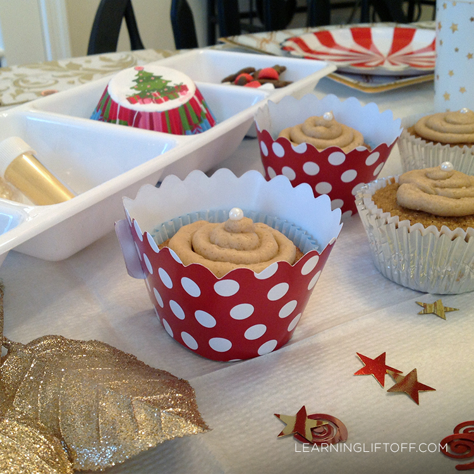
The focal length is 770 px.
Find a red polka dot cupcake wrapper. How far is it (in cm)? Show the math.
Pixel: (234, 295)
Edges: (129, 272), (313, 287)
Size in pixels = √((313 − 129)² + (287 − 272)²) = 185 px
Actual size ≈ 7.5 cm
Distance from the camera = focal length × actual size ÷ size in pixels = 770 × 7.5 ÷ 185 = 31.2 cm
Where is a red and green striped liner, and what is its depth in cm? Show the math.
Pixel: (158, 121)
Edges: (93, 113), (215, 121)
Size in pixels = √((215 − 93)² + (121 − 113)²) = 122 px
Actual size ≈ 7.2 cm
Distance from the camera = focal length × actual size ÷ size in pixels = 770 × 7.2 ÷ 122 = 45.4 cm
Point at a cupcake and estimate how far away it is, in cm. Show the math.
Pixel: (237, 289)
Edges: (123, 249), (322, 266)
Size in pixels = √((322 − 123)² + (266 − 249)²) = 200 px
Actual size ≈ 8.4 cm
Distance from the camera = focal length × actual size ÷ size in pixels = 770 × 8.4 ÷ 200 = 32.3 cm
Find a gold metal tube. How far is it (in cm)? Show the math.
Pixel: (36, 181)
Edges: (9, 164), (66, 200)
Size in pixels = √((66 − 9)² + (200 − 164)²) = 67 px
Actual size ≈ 3.3 cm
Distance from the camera = focal length × actual size ÷ size in pixels = 770 × 3.3 ÷ 67 = 37.9 cm
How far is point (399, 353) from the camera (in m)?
0.326
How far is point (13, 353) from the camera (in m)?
0.298
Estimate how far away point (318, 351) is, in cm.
32.6
